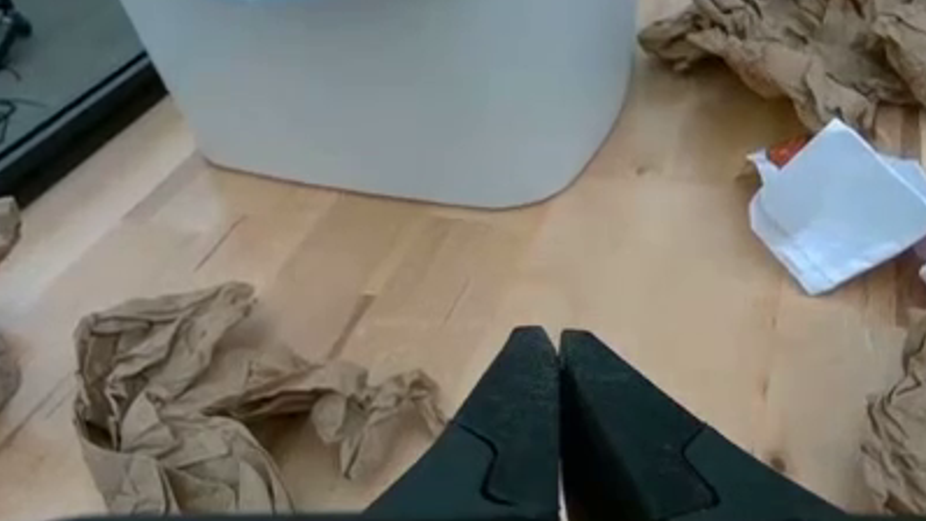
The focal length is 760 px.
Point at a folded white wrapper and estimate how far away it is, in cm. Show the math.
Pixel: (845, 212)
Endpoints: (761, 240), (906, 161)
Span in the image = √((906 - 761)² + (240 - 161)²) = 165 px
Physical span ≈ 5.0 cm
Distance = focal length · physical span / span in the image = 760 · 5.0 / 165 = 23.0 cm
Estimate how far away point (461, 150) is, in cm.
28.4
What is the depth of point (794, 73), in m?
0.320
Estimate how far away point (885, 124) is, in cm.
31.8
